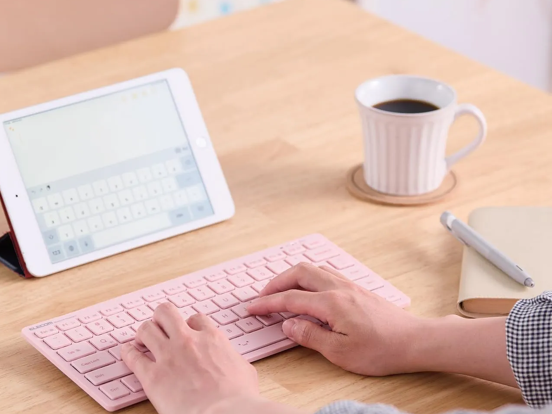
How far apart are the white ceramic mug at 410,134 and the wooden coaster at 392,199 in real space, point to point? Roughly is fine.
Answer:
approx. 6cm
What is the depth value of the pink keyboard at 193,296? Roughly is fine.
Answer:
approx. 117cm
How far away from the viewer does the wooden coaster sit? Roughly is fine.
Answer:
approx. 131cm
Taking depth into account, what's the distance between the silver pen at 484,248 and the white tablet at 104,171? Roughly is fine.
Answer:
approx. 32cm
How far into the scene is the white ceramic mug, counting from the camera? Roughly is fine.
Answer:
approx. 128cm
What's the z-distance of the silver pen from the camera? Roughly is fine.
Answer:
approx. 119cm
